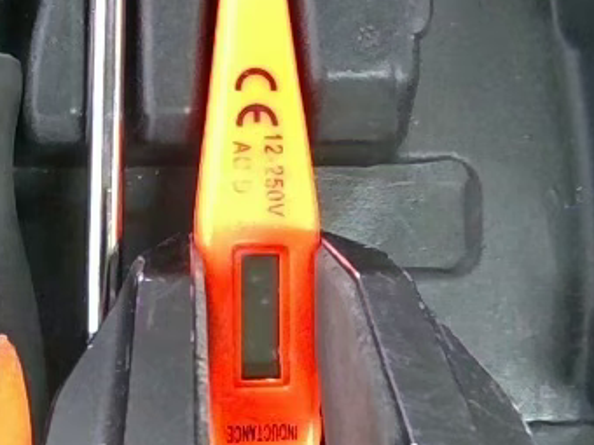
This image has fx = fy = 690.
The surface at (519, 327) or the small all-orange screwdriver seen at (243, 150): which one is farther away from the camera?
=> The surface at (519, 327), it's more distant.
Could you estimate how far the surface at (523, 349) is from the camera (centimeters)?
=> Estimated at 12.2 centimeters.
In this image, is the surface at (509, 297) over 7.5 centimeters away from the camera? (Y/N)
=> Y
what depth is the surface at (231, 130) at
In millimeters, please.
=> It's roughly 90 millimeters from the lens.
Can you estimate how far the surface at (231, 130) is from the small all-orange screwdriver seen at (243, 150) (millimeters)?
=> It comes to 3 millimeters.
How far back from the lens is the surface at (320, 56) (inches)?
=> Roughly 3.8 inches from the viewpoint.
